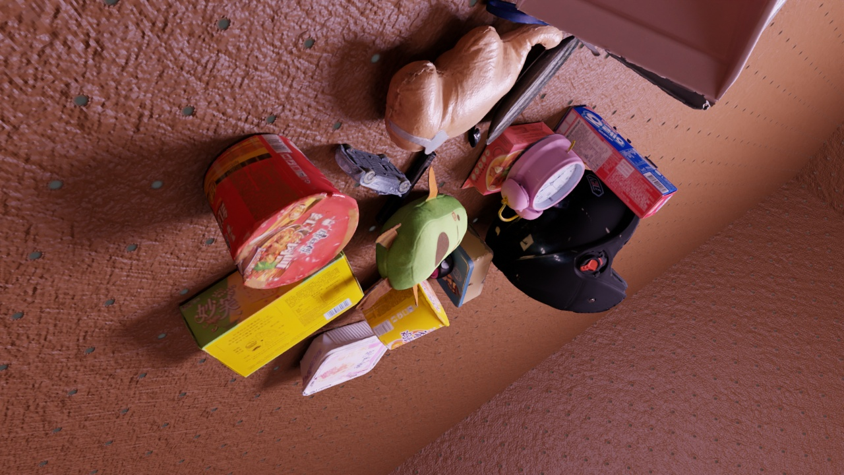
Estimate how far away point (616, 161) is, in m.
0.94
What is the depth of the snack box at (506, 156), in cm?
94.7
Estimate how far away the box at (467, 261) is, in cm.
109.8
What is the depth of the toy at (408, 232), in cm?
86.7
